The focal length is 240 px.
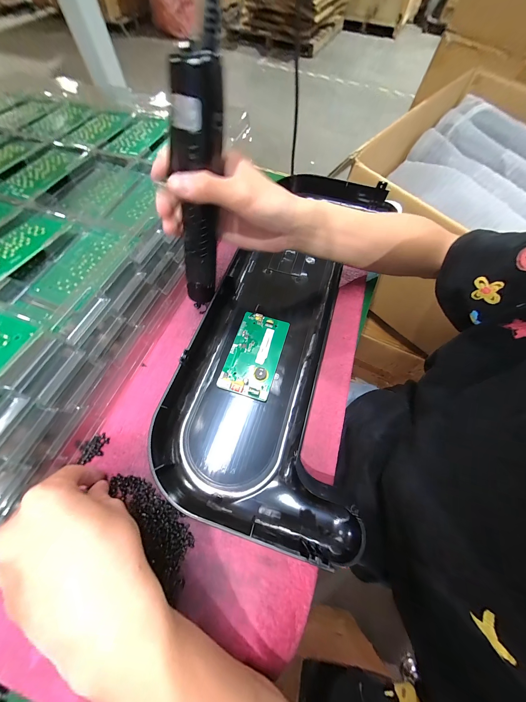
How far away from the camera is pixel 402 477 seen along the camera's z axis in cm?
30.7

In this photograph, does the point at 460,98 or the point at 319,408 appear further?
the point at 460,98

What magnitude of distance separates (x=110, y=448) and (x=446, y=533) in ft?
1.130

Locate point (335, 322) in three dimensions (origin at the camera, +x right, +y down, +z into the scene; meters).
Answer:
(0.099, -0.039, 0.327)

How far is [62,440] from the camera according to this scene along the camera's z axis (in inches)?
9.05

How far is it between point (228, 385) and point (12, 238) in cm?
27.5

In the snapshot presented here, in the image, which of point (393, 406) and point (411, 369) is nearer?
point (393, 406)

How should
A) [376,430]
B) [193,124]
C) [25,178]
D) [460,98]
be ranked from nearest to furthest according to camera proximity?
[193,124] < [25,178] < [376,430] < [460,98]

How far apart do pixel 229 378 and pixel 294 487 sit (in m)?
0.129

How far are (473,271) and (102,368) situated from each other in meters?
0.405

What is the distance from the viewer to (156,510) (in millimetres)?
226

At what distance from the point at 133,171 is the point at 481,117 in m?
0.874

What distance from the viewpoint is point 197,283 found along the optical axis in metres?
0.275

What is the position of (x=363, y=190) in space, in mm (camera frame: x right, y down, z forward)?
(168, -267, 400)

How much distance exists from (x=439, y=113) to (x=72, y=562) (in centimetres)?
100.2

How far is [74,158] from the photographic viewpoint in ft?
1.046

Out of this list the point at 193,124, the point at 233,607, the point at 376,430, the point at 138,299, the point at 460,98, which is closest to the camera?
the point at 193,124

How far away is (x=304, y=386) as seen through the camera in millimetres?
281

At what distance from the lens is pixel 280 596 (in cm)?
20.6

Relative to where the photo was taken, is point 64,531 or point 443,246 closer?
point 64,531

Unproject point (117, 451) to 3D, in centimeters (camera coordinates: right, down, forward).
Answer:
(-15.2, 10.5, 25.1)

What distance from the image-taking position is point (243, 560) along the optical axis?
0.214 metres

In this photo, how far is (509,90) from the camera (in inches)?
24.96
